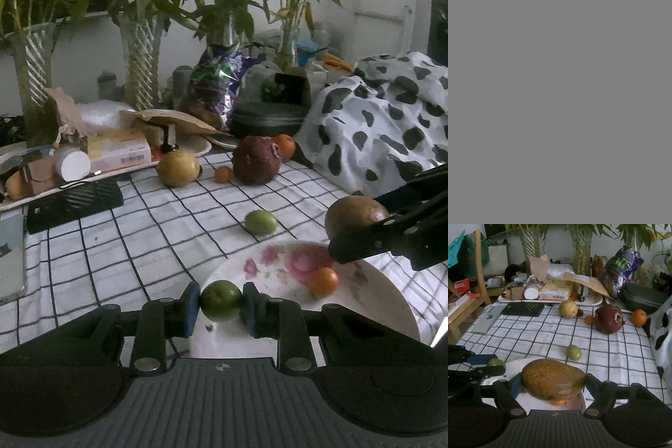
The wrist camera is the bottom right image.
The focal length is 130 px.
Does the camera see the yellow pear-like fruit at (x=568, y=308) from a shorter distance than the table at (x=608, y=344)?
no
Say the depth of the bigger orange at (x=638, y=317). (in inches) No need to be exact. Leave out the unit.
13
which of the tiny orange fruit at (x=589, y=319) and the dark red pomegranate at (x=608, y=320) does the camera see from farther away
tiny orange fruit
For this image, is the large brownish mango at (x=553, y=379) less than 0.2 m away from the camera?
yes
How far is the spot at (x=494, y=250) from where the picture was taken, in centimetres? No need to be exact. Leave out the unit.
73
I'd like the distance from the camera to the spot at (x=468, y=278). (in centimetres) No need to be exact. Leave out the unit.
66
